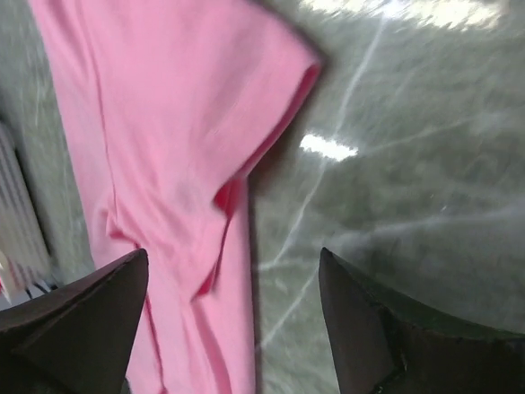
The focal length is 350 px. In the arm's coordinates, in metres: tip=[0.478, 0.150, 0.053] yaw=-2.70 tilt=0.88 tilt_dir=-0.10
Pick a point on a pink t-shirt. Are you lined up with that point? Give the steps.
Pink t-shirt: pixel (179, 90)
Spot straight below the gripper: (286, 229)
Offset right in the image ≈ -0.063 m
Offset up in the image ≈ 0.060 m
Image right, in the arm's axes = (cos(yaw), sin(yaw)) = (cos(-2.70), sin(-2.70)) = (-0.904, -0.427)
Image up, in the arm's axes = (-sin(yaw), cos(yaw)) = (0.427, -0.904)
Move = offset right × image right + offset up × image up = -0.063 × (-0.904, -0.427) + 0.060 × (0.427, -0.904) = (0.083, -0.027) m
Goal = tip + move = (0.478, 0.150) + (0.083, -0.027) = (0.561, 0.123) m
Distance to move = √(0.083² + (-0.027)²) = 0.087 m
Lined up (within 0.02 m)? 0.087 ≥ 0.02, so no
